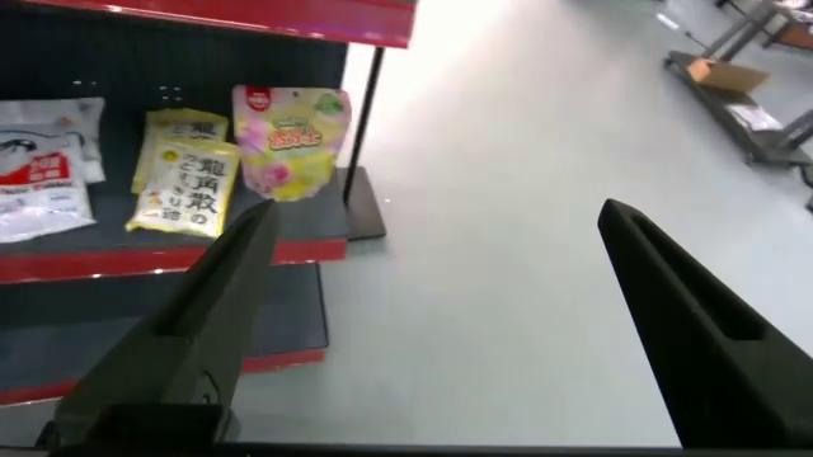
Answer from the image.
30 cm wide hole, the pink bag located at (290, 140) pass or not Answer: yes
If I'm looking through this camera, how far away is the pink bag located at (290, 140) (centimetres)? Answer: 64.6 cm
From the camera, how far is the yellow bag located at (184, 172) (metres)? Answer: 0.683 m
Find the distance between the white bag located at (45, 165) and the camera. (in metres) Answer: 0.603 m
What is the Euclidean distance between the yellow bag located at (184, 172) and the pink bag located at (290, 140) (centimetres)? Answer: 19.2 cm
